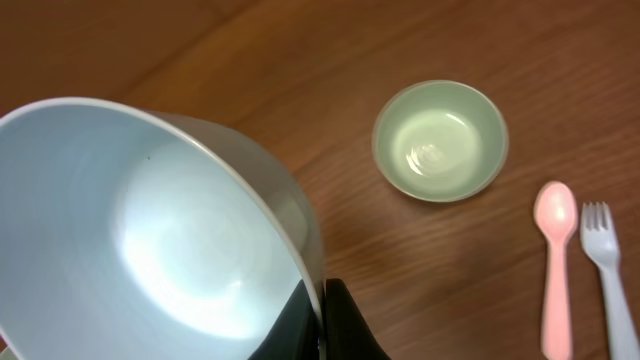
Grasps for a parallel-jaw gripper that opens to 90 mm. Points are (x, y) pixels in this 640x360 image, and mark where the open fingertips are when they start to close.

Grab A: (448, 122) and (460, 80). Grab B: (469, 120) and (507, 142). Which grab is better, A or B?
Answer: A

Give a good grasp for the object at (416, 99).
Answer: [[472, 151], [514, 155]]

